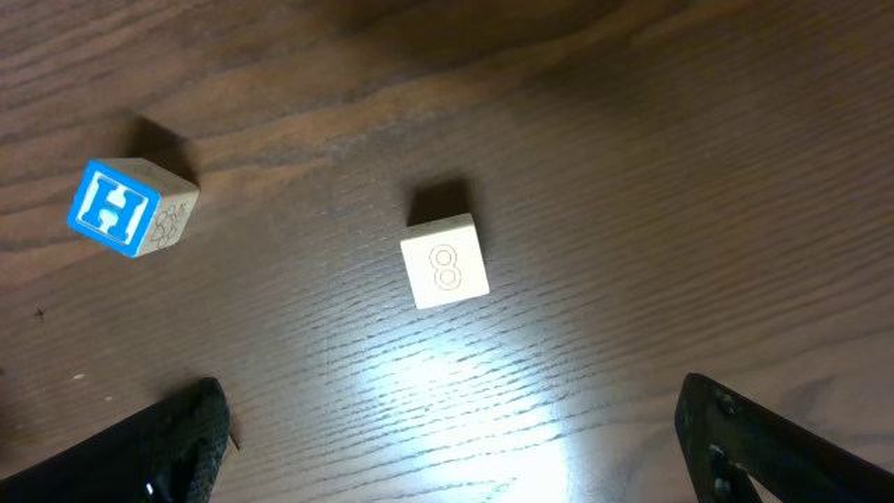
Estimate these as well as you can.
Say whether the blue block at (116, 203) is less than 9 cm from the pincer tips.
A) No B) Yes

A)

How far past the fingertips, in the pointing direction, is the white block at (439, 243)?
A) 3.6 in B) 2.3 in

A)

